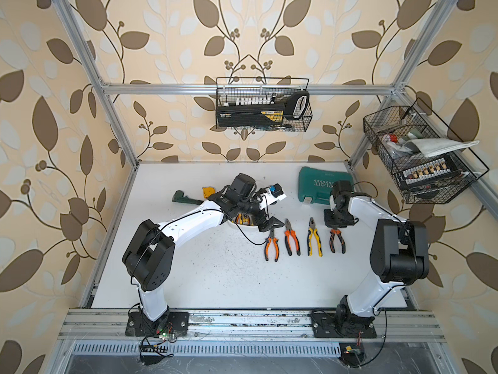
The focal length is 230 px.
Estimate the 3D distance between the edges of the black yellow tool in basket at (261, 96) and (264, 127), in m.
0.112
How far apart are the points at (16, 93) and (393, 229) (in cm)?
97.5
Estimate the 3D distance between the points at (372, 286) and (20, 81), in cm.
104.4
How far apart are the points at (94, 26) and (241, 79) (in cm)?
54.5
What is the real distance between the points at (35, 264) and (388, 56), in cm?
136.0
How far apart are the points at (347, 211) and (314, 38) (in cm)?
61.0
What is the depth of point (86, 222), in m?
0.876
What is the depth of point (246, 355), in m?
0.706
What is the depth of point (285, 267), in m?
0.879
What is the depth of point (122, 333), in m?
0.734
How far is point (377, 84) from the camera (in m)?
0.931
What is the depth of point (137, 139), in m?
1.158
